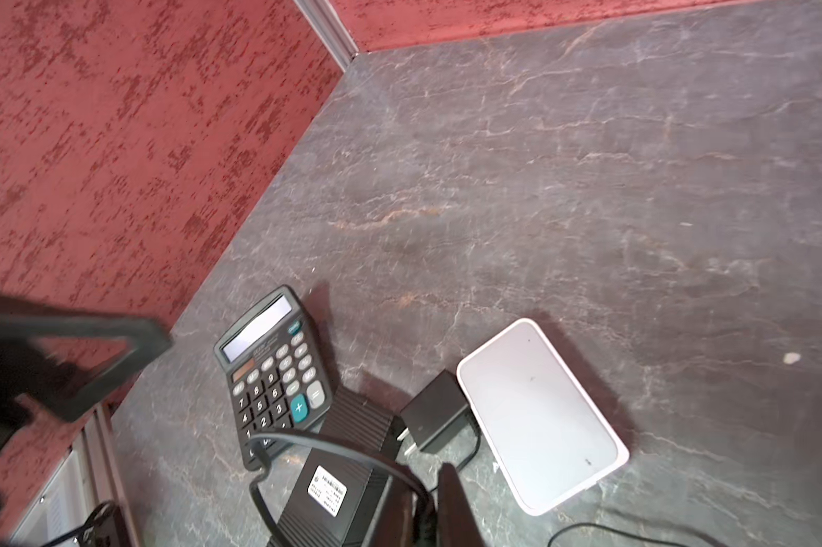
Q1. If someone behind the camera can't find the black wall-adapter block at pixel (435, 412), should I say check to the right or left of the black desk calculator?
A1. right

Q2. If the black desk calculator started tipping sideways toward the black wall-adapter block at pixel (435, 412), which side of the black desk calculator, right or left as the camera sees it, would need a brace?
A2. right

